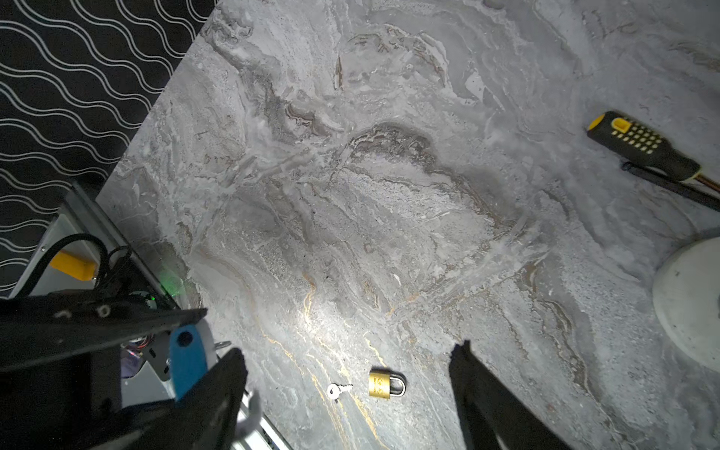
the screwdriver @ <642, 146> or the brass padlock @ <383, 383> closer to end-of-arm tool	The brass padlock
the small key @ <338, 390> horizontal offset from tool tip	0.009 m left
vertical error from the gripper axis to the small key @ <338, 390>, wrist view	0.230 m down
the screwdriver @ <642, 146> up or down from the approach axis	Up
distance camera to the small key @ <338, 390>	0.311 m
